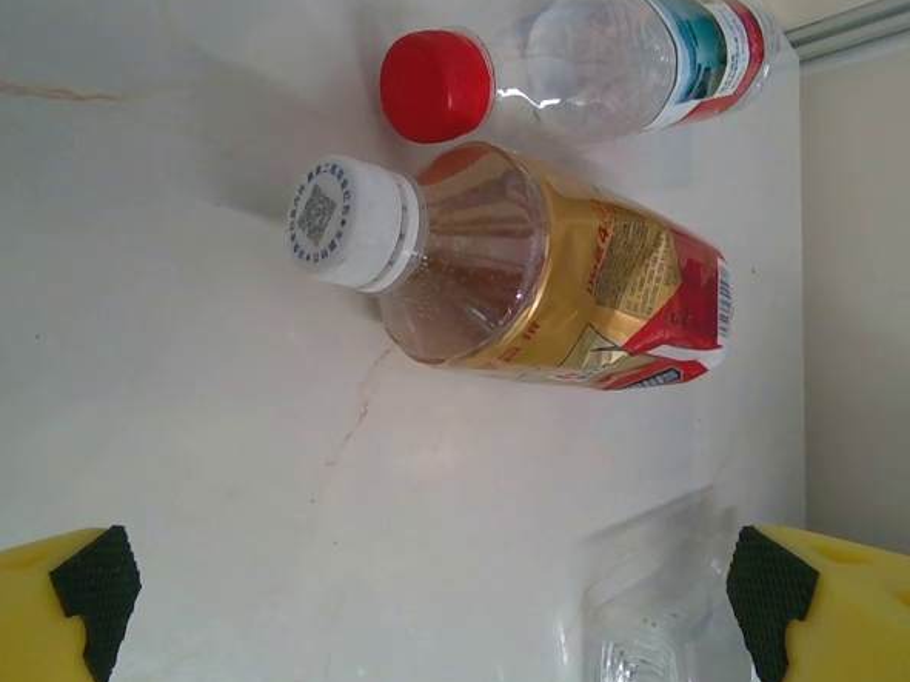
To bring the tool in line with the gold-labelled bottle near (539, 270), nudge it right.
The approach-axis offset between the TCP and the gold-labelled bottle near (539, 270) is 7.5 centimetres.
